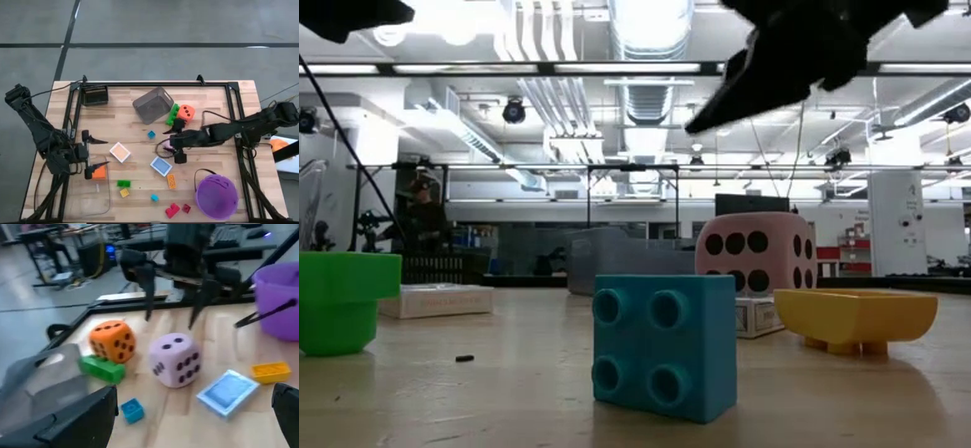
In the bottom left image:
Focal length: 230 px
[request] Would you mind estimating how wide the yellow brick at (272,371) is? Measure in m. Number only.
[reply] 0.038
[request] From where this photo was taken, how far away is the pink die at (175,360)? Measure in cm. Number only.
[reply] 40.4
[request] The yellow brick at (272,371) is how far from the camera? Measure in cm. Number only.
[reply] 41.1
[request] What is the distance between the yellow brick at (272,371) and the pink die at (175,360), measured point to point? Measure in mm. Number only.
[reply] 176
